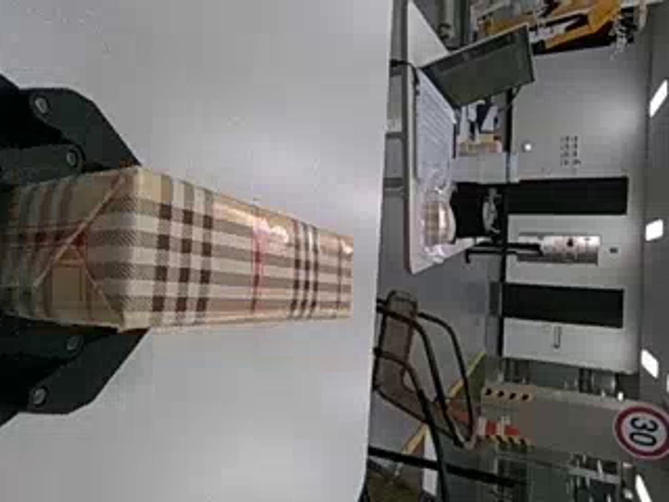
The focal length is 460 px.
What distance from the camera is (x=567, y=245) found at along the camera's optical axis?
376.76 inches

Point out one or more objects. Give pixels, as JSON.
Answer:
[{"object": "plaid box", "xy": [235, 256]}]

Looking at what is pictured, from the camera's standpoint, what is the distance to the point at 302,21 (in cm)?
34.1

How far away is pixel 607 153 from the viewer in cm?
922.7

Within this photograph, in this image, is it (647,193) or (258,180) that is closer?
(258,180)

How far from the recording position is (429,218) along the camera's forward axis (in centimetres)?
106.7

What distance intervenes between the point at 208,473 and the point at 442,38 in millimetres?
4505

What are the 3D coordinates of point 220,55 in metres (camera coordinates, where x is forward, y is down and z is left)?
(0.254, -0.110, 0.064)

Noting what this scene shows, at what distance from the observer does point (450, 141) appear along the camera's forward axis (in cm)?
131.1

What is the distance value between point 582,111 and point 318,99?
35.426 feet

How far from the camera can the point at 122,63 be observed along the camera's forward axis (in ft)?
0.644

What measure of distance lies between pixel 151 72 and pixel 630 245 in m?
10.694

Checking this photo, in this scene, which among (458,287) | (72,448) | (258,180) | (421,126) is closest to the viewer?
(72,448)

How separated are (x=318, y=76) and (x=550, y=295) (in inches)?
415.19

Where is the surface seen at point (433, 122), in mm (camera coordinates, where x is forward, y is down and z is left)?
(1116, -317, -244)

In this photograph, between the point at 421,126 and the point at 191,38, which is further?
the point at 421,126

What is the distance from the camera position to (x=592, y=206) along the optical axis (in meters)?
9.376

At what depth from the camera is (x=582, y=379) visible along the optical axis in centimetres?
941.9
